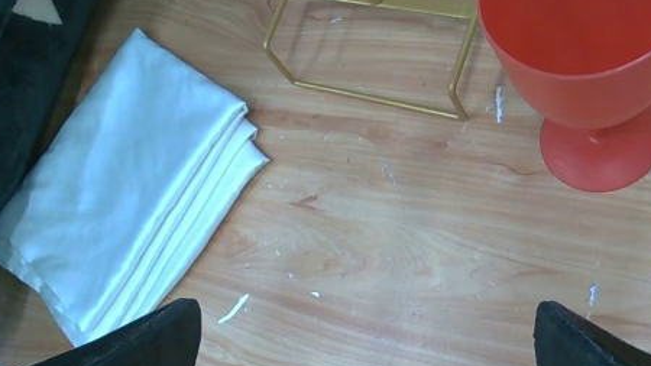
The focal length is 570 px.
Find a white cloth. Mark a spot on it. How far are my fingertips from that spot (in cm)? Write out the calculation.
Where the fingertips would meet: pixel (364, 316), depth ≈ 14.9 cm
White cloth: pixel (148, 165), depth ≈ 47.3 cm
Ahead = object depth − fingertip depth = 47.3 − 14.9 = 32.4 cm
Right of the fingertips ≈ -19.7 cm
Down from the fingertips ≈ -8.4 cm
Total distance = √(ahead² + right² + down²) = √(32.4² + (-19.7)² + (-8.4)²) = 38.8 cm
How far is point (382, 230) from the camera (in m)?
0.402
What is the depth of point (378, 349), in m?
0.388
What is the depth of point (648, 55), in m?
0.194
